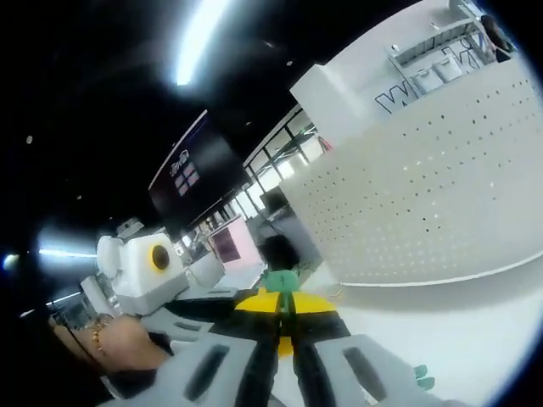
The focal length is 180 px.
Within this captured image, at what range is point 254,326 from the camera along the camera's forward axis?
6.4 centimetres

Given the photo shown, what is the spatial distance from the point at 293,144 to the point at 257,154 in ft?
4.880

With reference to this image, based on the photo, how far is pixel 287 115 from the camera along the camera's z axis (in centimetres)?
385.2

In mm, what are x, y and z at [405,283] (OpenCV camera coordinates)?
(302, 187, 340)

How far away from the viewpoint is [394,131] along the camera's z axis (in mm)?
230

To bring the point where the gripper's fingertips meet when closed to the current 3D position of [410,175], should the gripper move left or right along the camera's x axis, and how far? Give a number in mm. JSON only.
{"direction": "right", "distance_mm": 205}

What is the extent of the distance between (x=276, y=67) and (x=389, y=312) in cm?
297.2

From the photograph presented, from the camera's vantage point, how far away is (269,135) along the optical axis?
4.548 meters

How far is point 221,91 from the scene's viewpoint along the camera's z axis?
2158mm

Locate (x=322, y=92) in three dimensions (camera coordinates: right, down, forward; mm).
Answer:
(627, -1811, 2352)

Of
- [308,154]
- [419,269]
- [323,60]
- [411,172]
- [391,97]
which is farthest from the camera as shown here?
[308,154]

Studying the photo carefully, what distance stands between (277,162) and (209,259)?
10.131 feet

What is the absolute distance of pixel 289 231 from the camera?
2646mm

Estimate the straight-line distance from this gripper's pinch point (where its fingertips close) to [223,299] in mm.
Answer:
84

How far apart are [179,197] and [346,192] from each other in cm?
70.5

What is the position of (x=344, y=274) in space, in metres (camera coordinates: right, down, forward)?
(0.182, 0.195, 0.482)

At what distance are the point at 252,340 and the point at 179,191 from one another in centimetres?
80.8

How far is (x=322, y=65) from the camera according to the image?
217.6 cm

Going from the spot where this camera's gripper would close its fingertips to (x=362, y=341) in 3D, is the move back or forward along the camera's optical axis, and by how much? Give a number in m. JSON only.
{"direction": "back", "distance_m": 0.079}

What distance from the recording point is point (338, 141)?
2597 mm

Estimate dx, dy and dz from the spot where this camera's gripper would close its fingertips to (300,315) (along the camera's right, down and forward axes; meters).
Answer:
(-0.003, -0.004, -0.054)

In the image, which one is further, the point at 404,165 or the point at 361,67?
the point at 361,67

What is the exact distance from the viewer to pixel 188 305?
0.476 feet

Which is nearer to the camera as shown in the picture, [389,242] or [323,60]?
[389,242]

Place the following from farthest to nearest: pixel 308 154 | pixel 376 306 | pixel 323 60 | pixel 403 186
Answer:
1. pixel 308 154
2. pixel 323 60
3. pixel 376 306
4. pixel 403 186

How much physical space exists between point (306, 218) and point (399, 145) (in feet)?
1.003

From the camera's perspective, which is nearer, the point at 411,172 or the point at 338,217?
the point at 411,172
